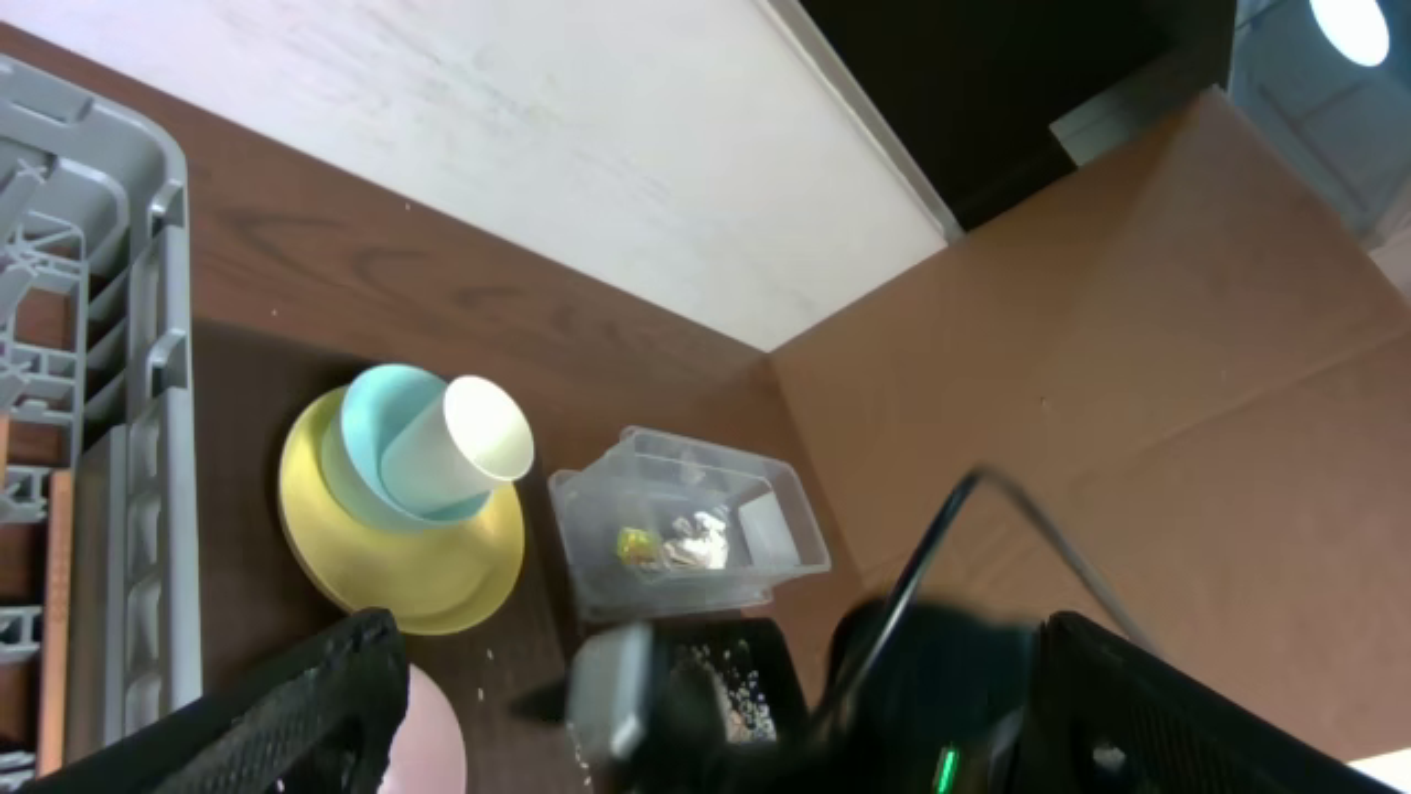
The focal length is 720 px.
> I want a half-size crop that includes the part of the plate near x=437, y=574. Which half do I discard, left or right?
right
> If a hand at the photo's centre reaches for the cup near x=457, y=453, does it go right or left?
left
> Where would the plate near x=437, y=574 land, top or bottom, once the image is given a quarter-turn clockwise?
top
